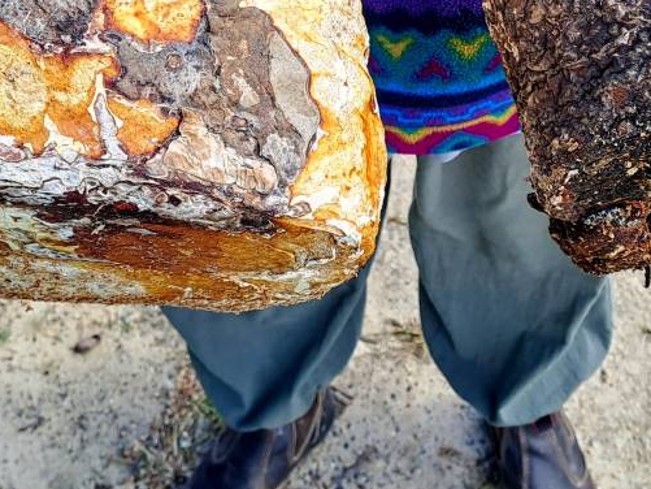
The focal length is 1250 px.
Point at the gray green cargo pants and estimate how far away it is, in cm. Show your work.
Position in the image: (463, 307)
Edges: (198, 370), (610, 280)
Size in the image = sqrt((610 - 198)^2 + (370 - 280)^2) = 422 px
True size ≈ 38.3 cm
Distance from the camera = focal length * true size / size in the image = 1250 * 38.3 / 422 = 113.4 cm
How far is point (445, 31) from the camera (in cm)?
88.5
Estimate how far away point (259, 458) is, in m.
1.238
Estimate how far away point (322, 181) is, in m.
0.673
